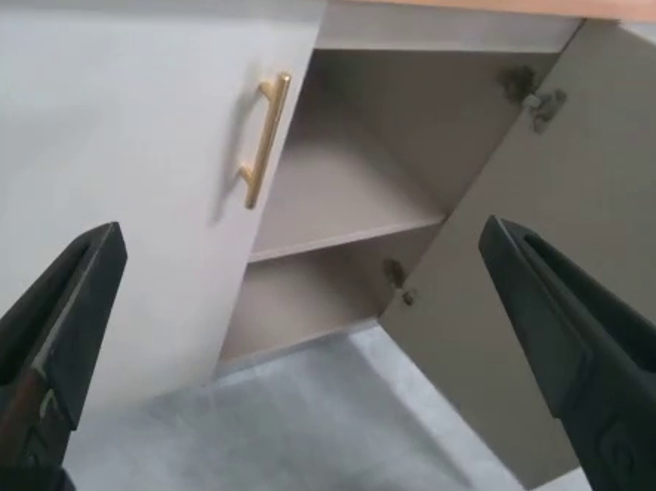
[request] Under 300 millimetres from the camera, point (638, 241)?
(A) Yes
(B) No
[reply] B
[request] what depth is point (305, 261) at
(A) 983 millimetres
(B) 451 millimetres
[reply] A
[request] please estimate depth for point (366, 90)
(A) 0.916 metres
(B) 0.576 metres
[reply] A
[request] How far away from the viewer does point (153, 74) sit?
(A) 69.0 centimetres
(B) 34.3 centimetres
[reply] B
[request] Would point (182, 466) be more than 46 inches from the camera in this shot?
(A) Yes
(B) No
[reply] B
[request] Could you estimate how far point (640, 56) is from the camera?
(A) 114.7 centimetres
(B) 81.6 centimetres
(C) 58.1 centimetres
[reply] C
